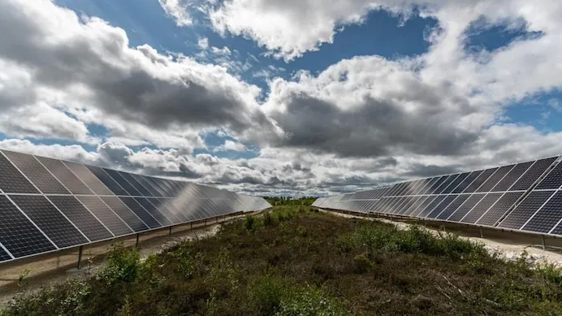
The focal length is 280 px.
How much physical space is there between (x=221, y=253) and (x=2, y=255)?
6939 mm

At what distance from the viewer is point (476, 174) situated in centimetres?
2524

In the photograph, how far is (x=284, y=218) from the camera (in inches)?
1225

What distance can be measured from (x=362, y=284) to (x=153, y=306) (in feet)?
19.0

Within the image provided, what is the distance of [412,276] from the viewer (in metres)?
9.24

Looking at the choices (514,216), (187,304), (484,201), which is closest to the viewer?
(187,304)

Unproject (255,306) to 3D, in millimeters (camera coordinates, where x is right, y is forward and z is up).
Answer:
(-603, 6697, -3504)

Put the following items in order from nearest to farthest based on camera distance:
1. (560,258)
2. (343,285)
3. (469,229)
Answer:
1. (343,285)
2. (560,258)
3. (469,229)

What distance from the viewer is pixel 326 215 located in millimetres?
40938

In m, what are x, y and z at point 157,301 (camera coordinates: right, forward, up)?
(-3.20, 7.39, -3.74)

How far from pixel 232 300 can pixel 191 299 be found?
1.23m

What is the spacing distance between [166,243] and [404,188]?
33471 millimetres

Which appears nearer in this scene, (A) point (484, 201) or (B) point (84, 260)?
(B) point (84, 260)

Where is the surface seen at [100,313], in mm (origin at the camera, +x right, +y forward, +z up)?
(-4301, 6760, -3697)

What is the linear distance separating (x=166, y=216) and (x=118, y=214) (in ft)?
15.4

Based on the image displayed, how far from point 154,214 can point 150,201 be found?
197 centimetres

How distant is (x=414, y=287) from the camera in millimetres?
8511

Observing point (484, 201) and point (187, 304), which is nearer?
point (187, 304)

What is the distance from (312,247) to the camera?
13.9m

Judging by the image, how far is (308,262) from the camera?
1083cm

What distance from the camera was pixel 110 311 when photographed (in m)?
6.81

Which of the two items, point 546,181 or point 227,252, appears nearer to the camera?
point 227,252

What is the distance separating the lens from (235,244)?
15287 millimetres
